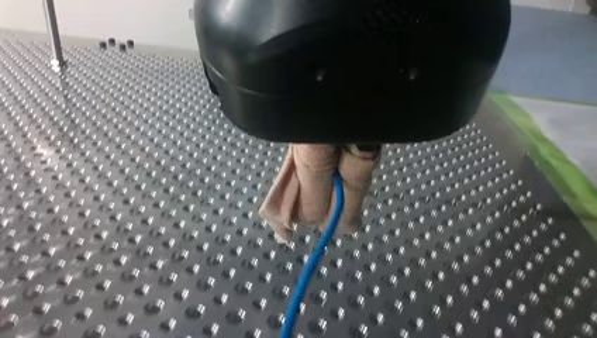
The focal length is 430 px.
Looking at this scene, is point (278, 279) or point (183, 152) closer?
point (278, 279)

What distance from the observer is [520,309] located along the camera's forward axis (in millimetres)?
239

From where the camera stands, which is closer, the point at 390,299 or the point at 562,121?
the point at 390,299

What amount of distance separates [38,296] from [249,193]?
0.147 metres

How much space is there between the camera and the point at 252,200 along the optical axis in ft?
1.024

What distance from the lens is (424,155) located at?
0.412 m

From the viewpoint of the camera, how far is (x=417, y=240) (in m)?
0.286

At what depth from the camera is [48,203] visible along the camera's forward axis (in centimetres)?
28.0

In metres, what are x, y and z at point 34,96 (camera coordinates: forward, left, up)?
(0.442, 0.277, 0.088)

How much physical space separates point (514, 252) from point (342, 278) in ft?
0.407

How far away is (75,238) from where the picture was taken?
0.251m

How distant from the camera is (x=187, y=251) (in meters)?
0.252

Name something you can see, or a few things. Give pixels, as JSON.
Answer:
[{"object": "thin blue cable", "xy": [313, 261]}]

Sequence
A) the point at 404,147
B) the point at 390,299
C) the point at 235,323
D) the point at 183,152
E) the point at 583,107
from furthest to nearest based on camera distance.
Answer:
the point at 583,107, the point at 404,147, the point at 183,152, the point at 390,299, the point at 235,323

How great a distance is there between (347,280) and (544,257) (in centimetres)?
14.1

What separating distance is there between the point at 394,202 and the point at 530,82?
579mm

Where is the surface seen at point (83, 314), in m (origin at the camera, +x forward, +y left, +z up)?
(0.203, 0.104, -0.063)

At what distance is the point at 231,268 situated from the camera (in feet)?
0.797
